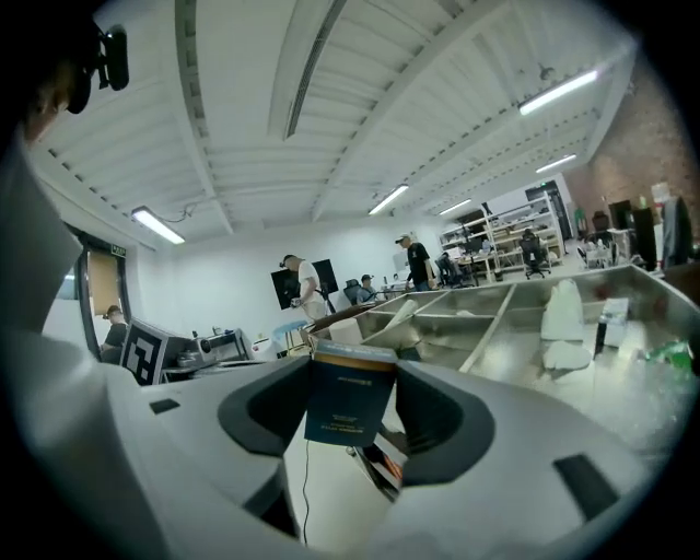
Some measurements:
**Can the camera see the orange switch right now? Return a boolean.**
false

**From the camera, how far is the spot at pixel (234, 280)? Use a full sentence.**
By my estimate, the spot at pixel (234, 280) is 2.91 m from the camera.

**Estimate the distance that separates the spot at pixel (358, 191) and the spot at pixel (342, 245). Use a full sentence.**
The real-world distance between the spot at pixel (358, 191) and the spot at pixel (342, 245) is approximately 1.29 m.

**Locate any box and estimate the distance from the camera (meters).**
(350, 407), 0.09 m

